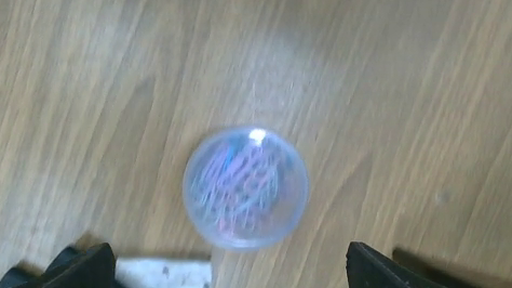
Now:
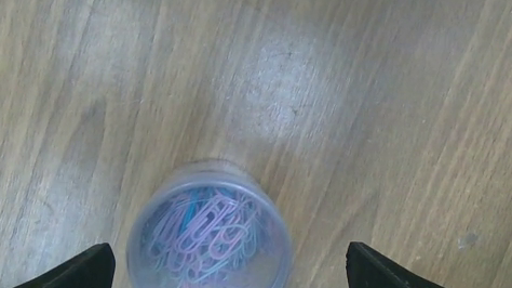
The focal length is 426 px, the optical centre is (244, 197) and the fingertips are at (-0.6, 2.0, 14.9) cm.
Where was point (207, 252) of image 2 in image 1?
[241, 191]
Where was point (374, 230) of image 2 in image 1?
[368, 186]
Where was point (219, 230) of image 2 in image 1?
[251, 173]
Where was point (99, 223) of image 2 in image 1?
[146, 176]
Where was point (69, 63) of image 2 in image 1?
[126, 46]
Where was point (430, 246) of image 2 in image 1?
[413, 201]
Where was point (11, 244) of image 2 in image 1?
[72, 194]
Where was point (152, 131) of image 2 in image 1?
[192, 101]
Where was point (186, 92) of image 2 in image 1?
[219, 71]
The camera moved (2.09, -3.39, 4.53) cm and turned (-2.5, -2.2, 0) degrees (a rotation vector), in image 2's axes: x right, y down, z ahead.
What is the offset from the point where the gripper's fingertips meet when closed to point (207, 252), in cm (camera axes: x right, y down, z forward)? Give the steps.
Match in image 1: (241, 191)
Lens distortion: small
Without the rotation = (241, 191) rotated by (2.5, 2.2, 0) degrees = (257, 172)
Parallax in y = 172 - 252 = -80 px
Pixels from centre = 172 - 197 = -25 px
Depth = (focal length * move down - pixels from centre * move ahead) / parallax = (426 * (-3.39) - (-25) * 4.53) / (-80) = (-1444.14 - (-113.25)) / (-80) = -1330.89 / (-80) = 16.6 cm
Right of the camera = (x - centre x) * depth / focal length = (207 - 244) * 16.6 / 426 = -1.4 cm
Down from the camera = (y - centre y) * depth / focal length = (252 - 197) * 16.6 / 426 = 2.1 cm
From the fingertips = (right, down, depth) - fingertips = (-1.4, 2.1, 16.6) - (-0.6, 2.0, 14.9) = (-0.8, 0.1, 1.7) cm
Is that point where the fingertips would close? maybe
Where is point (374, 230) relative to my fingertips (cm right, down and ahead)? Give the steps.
Match in image 1: (368, 186)
Lens distortion: small
Without the rotation = (368, 186) rotated by (2.5, 2.2, 0) degrees = (386, 167)
Parallax in y = 167 - 230 = -63 px
Pixels from centre = 167 - 197 = -30 px
Depth = (focal length * move down - pixels from centre * move ahead) / parallax = (426 * (-3.39) - (-30) * 4.53) / (-63) = (-1444.14 - (-135.9)) / (-63) = -1308.24 / (-63) = 20.8 cm
Right of the camera = (x - centre x) * depth / focal length = (374 - 244) * 20.8 / 426 = 6.3 cm
Down from the camera = (y - centre y) * depth / focal length = (230 - 197) * 20.8 / 426 = 1.6 cm
From the fingertips = (right, down, depth) - fingertips = (6.3, 1.6, 20.8) - (-0.6, 2.0, 14.9) = (6.9, -0.4, 5.9) cm
Is that point where the fingertips would close? no
